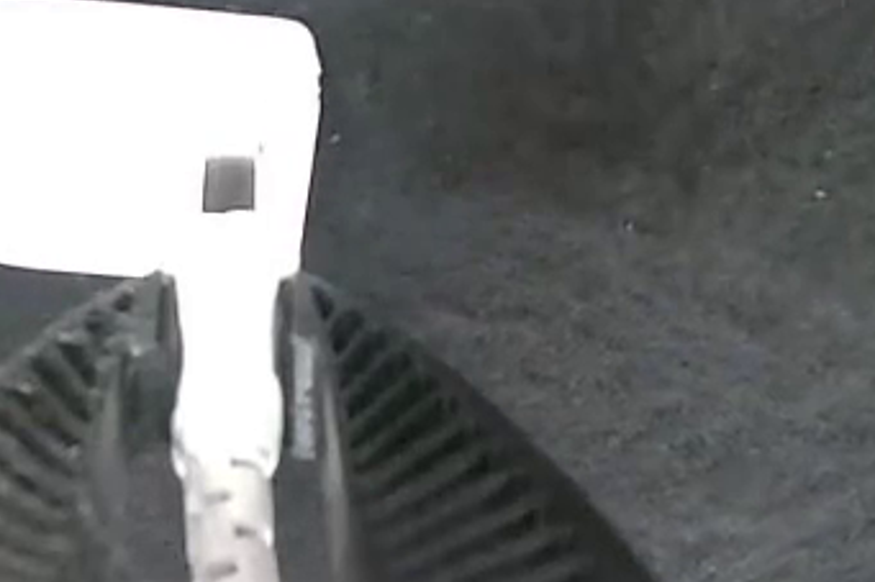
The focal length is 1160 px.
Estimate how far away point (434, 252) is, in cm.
16.0
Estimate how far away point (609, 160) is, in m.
0.150
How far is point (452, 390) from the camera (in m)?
0.111
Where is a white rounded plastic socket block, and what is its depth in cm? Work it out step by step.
Position in the image: (47, 132)
Endpoints: (66, 269), (88, 1)
Size in pixels = √((88 − 66)² + (269 − 1)²) = 269 px
Real size ≈ 3.4 cm
Distance from the camera = focal length × real size ÷ size in pixels = 1160 × 3.4 ÷ 269 = 14.7 cm
